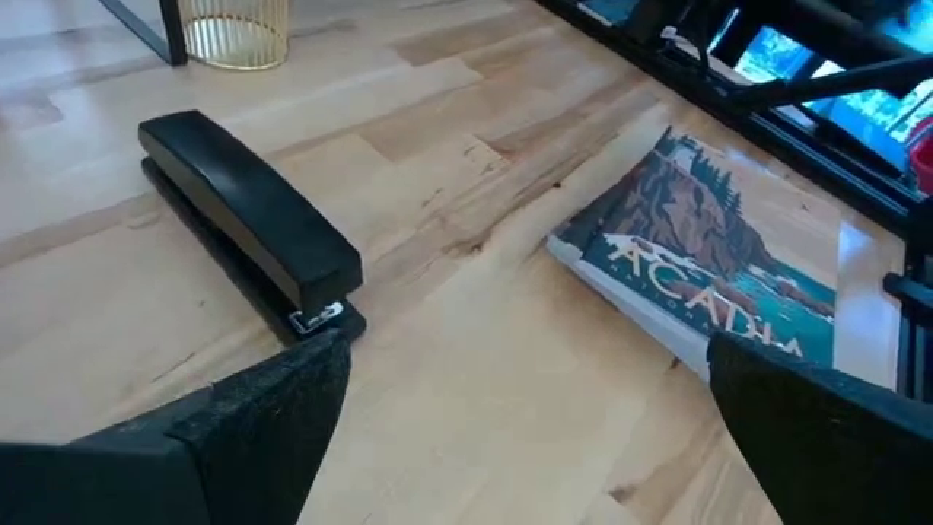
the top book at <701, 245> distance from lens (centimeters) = 31.2
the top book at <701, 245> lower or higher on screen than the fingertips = higher
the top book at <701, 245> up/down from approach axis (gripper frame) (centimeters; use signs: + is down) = 3.8
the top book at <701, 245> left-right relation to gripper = right
